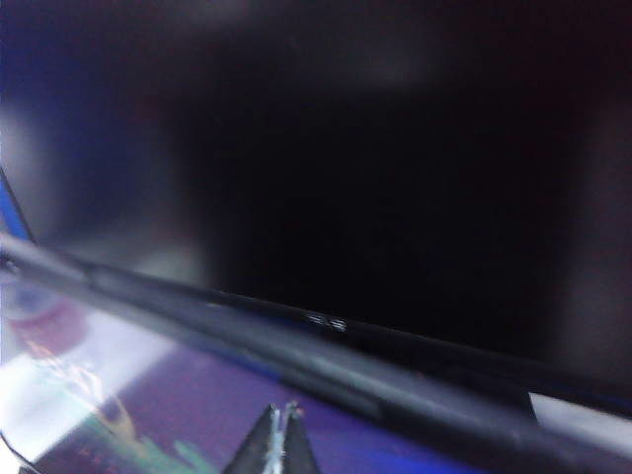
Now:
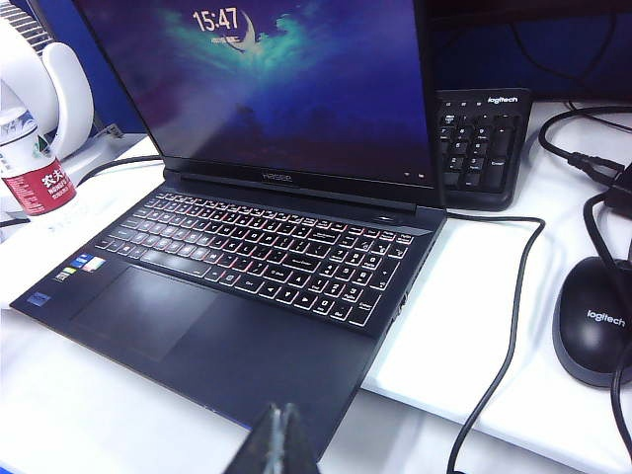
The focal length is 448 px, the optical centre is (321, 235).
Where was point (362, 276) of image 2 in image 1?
out of view
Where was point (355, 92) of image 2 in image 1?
out of view
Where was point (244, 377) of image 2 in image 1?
out of view
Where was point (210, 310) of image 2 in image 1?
out of view
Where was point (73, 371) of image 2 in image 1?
out of view
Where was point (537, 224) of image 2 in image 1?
out of view
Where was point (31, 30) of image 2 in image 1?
out of view
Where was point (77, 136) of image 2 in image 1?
out of view
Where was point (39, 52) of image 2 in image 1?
out of view
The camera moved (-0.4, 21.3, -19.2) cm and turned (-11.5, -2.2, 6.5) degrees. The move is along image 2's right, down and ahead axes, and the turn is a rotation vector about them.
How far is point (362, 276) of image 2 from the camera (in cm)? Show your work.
Match in image 1: out of view, so can't triangulate
Depth ~ 36.8 cm
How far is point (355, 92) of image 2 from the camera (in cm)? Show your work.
Match in image 1: out of view, so can't triangulate
Depth ~ 35.5 cm
